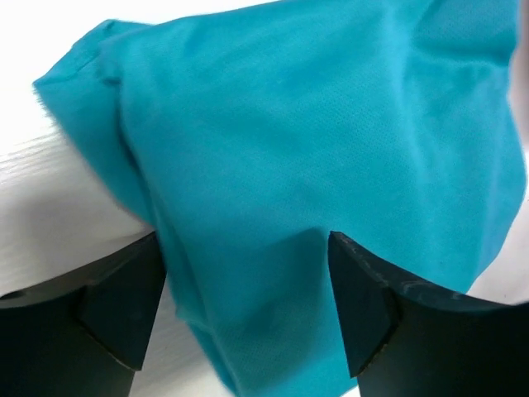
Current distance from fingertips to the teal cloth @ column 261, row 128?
5.0 centimeters.
